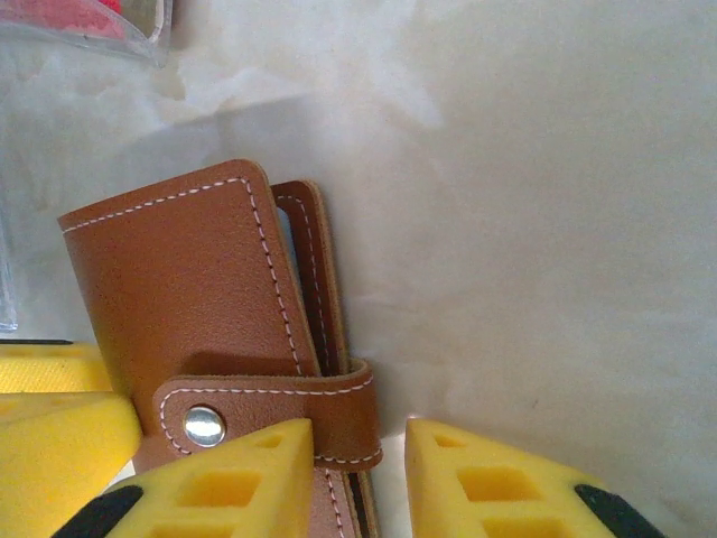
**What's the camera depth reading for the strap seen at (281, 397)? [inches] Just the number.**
3.5

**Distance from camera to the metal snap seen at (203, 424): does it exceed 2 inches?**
Yep

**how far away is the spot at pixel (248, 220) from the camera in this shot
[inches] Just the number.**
3.4

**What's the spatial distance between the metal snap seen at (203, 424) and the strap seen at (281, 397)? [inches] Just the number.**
0.8

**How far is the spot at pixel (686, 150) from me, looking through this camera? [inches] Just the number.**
2.5

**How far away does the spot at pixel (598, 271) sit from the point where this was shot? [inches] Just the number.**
2.8

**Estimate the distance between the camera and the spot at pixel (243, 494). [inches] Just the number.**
2.8

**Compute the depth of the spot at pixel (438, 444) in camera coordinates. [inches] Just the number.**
3.1

